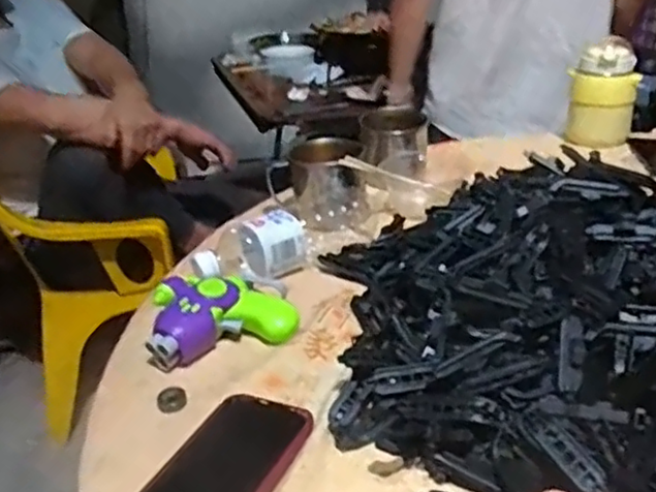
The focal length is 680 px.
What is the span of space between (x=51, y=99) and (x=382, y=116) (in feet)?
2.136

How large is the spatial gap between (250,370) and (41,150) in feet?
3.078

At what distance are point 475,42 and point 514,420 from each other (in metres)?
0.919

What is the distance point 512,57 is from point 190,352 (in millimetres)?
870

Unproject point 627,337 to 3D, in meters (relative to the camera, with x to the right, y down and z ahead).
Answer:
(0.211, 0.064, 0.465)

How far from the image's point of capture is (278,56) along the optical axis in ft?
6.011

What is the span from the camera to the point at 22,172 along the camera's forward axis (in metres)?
1.373

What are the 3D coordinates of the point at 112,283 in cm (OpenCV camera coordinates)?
(-46.4, 8.1, 149.8)

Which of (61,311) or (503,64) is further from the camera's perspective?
(61,311)

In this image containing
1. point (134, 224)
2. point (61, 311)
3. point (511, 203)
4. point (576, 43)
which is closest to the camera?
point (511, 203)

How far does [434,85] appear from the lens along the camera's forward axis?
51.44 inches

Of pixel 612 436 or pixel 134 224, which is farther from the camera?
pixel 134 224

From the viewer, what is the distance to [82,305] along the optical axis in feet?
4.956

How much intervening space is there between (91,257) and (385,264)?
0.964 meters

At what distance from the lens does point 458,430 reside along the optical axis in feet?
1.502

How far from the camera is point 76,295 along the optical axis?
1.530m

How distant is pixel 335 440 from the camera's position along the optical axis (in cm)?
49.5

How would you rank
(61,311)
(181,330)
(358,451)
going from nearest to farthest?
(358,451) → (181,330) → (61,311)

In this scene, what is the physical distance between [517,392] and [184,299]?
0.292 meters

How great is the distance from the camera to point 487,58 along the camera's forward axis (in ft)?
3.971

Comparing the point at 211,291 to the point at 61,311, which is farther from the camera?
the point at 61,311

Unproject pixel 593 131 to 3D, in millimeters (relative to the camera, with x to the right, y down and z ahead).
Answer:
(404, -173, 1001)

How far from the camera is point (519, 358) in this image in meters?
0.490
